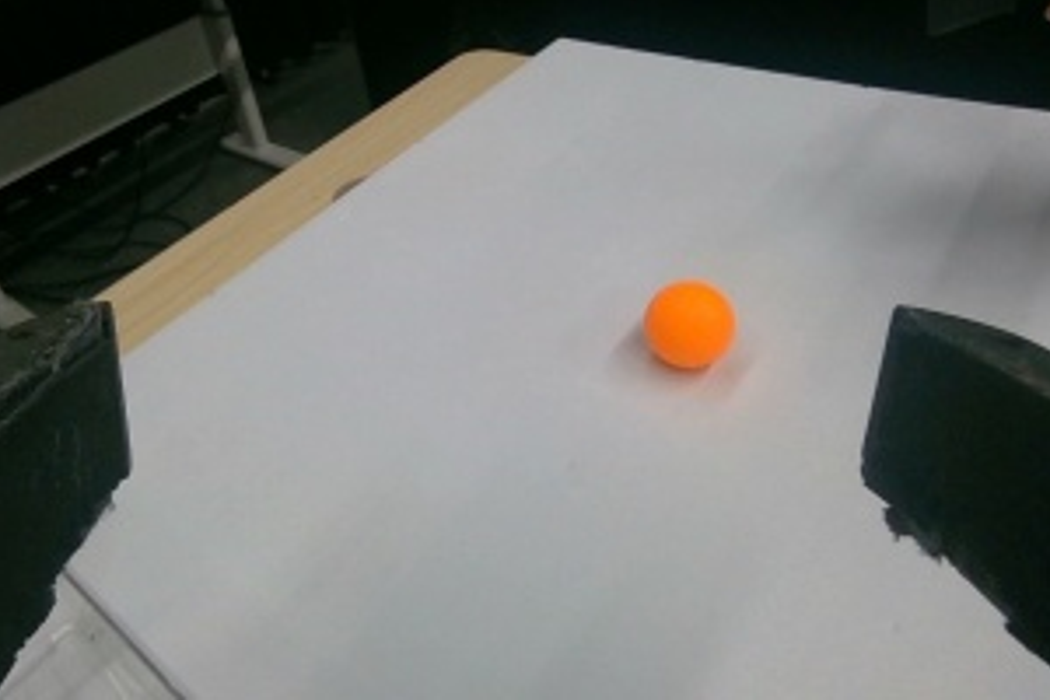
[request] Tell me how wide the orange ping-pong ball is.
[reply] roughly 4 cm
